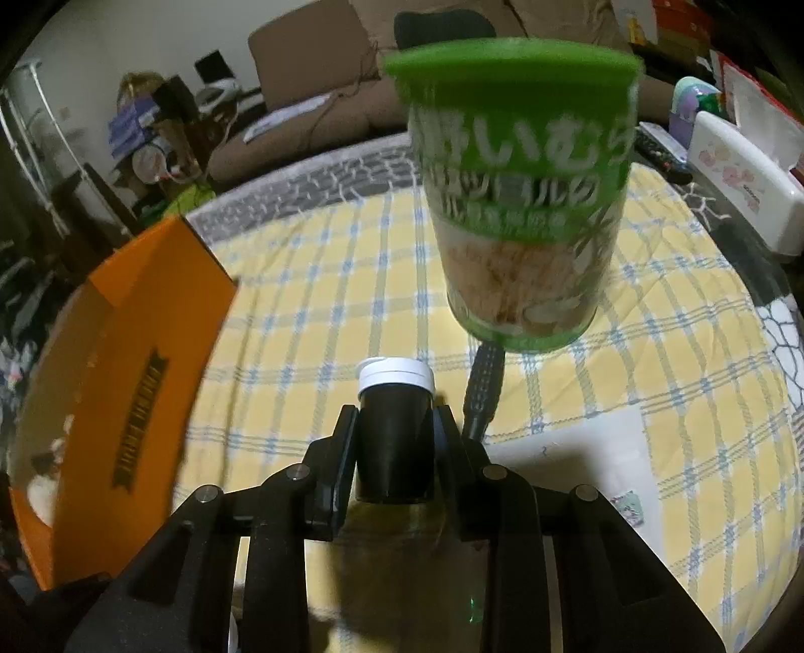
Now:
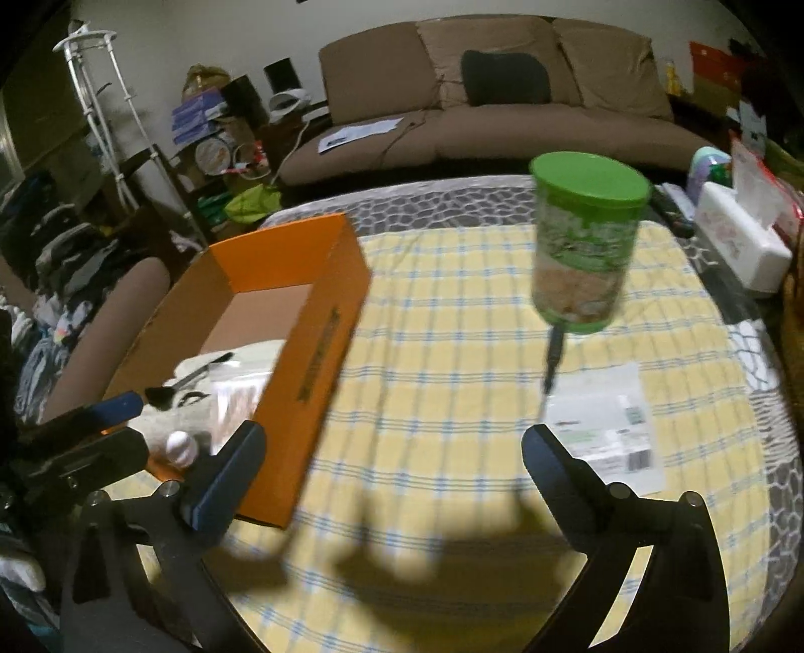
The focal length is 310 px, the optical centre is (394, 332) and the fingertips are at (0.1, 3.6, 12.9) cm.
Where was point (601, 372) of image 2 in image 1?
[572, 429]
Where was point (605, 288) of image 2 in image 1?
[574, 272]
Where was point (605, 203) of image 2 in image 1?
[541, 71]
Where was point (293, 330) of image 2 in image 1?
[78, 404]
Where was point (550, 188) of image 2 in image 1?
[409, 71]
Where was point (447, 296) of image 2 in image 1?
[320, 306]
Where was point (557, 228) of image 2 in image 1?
[439, 160]
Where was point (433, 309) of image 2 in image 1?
[298, 329]
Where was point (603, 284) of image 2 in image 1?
[569, 266]
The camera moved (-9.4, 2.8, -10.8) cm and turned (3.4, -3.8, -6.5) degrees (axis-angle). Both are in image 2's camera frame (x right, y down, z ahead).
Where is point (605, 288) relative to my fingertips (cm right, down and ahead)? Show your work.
Match in image 1: (574, 272)
Lens distortion: too large to triangulate
Depth: about 21.2 cm
Right of the camera: about 17.5 cm
Down from the camera: about -3.7 cm
Offset = (right, down, depth) - fingertips = (17.5, -3.7, 21.2) - (0.1, 3.6, 12.9) = (17.4, -7.3, 8.3) cm
Between the fingers? no
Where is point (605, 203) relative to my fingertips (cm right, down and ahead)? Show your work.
Match in image 1: (541, 71)
Lens distortion: large, but it mostly cancels out here
Corrected for the turn = (541, 71) rotated by (-3.4, 3.8, 6.5) degrees = (587, 111)
Disparity in y = 111 - 203 = -92 px
Pixels from centre = 111 - 332 = -221 px
Depth = (focal length * move down - pixels from centre * move ahead) / disparity = (310 * 2.8 - (-221) * (-10.8)) / (-92) = (868 - 2386.8) / (-92) = -1518.8 / (-92) = 16.5 cm
Right of the camera: about 14.6 cm
Down from the camera: about -9.0 cm
Offset = (right, down, depth) - fingertips = (14.6, -9.0, 16.5) - (0.1, 3.6, 12.9) = (14.5, -12.6, 3.6) cm
Between the fingers? no
